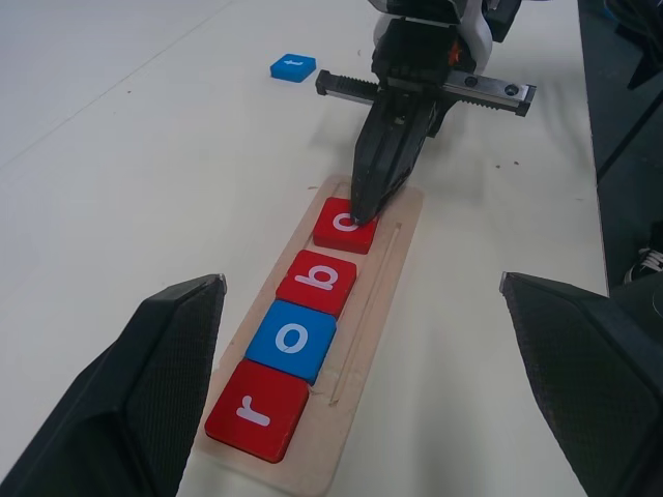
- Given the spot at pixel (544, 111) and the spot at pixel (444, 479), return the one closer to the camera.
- The spot at pixel (444, 479).
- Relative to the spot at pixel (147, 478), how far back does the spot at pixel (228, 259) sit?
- Around 151 mm.
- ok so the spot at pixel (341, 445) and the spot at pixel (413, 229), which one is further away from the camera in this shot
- The spot at pixel (413, 229).
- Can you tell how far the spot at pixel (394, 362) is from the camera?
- Around 173 mm.
